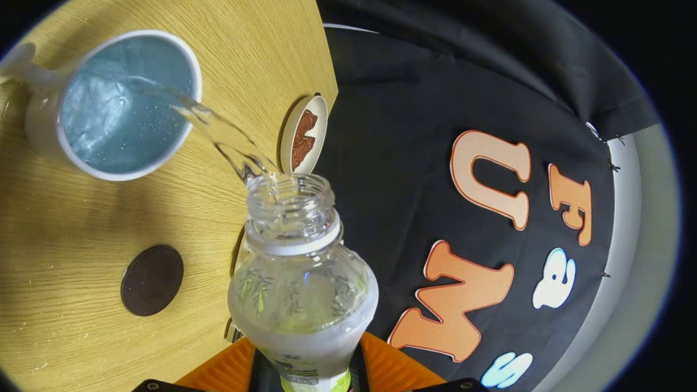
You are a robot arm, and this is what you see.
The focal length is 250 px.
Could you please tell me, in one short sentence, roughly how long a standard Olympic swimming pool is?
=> A standard Olympic swimming pool is 50 metres long.
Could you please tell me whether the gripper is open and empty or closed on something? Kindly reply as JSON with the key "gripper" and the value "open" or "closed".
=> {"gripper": "closed"}
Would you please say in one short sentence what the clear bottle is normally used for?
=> It is normally used for holding liquids such as drinks.
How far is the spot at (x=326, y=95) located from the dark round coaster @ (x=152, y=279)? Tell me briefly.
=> I'd say 64.0 cm.
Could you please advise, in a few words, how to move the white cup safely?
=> Keep it upright and move slowly.
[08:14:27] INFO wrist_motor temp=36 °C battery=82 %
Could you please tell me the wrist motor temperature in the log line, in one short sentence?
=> The wrist motor temperature is 36 °C.
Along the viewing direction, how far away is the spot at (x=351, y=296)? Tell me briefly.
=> Maybe 8.4 cm.
